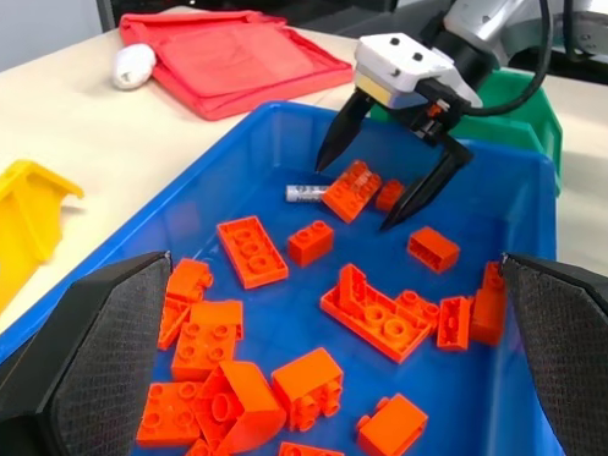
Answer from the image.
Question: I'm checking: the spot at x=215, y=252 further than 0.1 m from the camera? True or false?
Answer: true

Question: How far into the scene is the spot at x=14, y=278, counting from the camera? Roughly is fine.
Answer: It's about 0.30 m away.

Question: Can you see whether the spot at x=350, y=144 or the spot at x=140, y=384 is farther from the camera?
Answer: I'd go with the spot at x=350, y=144.

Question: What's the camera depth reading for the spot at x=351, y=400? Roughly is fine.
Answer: The spot at x=351, y=400 sits about 0.25 m away.

